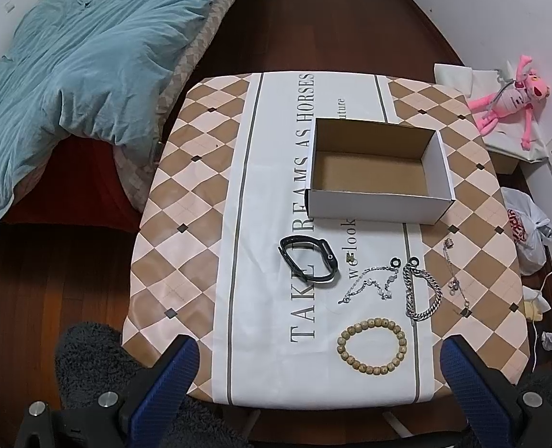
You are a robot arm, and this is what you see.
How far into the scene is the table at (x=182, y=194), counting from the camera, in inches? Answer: 17.0 in
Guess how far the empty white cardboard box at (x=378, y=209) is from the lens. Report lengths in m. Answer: 0.346 m
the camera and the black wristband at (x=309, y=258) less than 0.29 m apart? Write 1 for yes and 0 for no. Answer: 0
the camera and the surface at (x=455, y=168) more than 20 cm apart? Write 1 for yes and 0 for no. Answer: 1
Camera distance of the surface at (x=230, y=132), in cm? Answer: 47.7 cm
